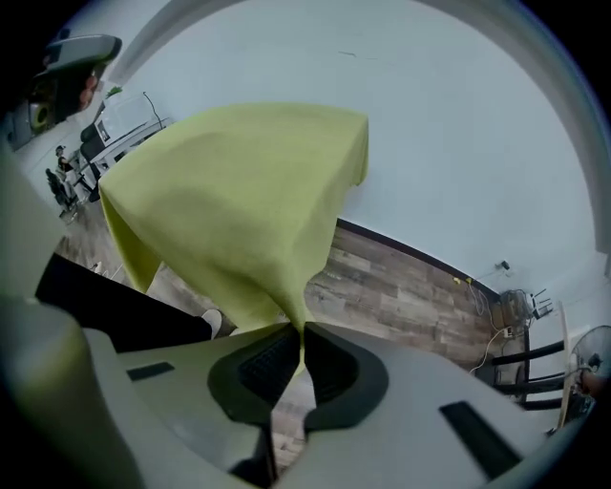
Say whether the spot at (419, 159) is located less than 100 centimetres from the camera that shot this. Yes.
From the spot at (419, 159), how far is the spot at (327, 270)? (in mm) My estimate is 751 millimetres.
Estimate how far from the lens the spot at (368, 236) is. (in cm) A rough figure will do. Somewhere near 98 centimetres.
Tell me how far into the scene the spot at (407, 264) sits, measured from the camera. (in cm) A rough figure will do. 90 centimetres or so.
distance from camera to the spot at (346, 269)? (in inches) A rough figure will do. 34 inches from the camera.
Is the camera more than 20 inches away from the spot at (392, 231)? Yes.
